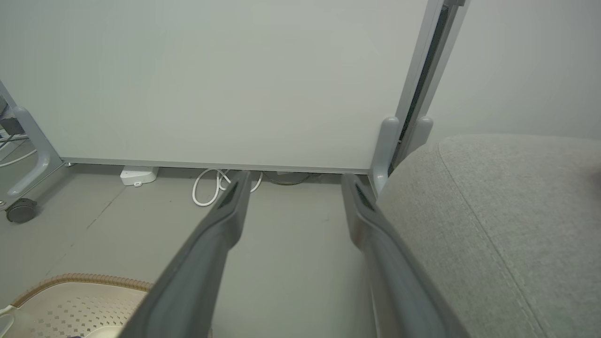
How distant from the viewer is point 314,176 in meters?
0.721

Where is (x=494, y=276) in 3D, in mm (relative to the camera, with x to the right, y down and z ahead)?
(138, 76, 154)

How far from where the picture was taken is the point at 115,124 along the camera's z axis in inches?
22.24

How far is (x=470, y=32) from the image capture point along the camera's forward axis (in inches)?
16.17

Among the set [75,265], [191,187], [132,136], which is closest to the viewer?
[75,265]

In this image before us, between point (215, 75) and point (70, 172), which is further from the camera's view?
point (70, 172)

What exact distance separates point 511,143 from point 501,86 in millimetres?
327

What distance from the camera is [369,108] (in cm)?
51.5

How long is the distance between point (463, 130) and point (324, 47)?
0.390 m

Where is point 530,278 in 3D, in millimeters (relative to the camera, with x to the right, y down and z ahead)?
(153, 72, 140)

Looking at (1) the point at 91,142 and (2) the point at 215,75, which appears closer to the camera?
(2) the point at 215,75

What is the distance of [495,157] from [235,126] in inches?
19.43

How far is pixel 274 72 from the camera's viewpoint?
47.4 centimetres

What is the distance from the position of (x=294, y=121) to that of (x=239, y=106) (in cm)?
13.0

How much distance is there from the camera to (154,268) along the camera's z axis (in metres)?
0.479

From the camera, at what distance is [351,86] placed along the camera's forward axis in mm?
485

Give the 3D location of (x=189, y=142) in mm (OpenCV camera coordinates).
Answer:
(-282, -64, 593)

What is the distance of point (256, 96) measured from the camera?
507 millimetres

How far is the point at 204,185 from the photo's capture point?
0.676 m

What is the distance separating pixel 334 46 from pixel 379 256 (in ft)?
1.490

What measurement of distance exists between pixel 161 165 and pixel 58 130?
0.901 ft

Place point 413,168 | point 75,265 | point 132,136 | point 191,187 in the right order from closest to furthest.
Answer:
point 413,168, point 75,265, point 132,136, point 191,187
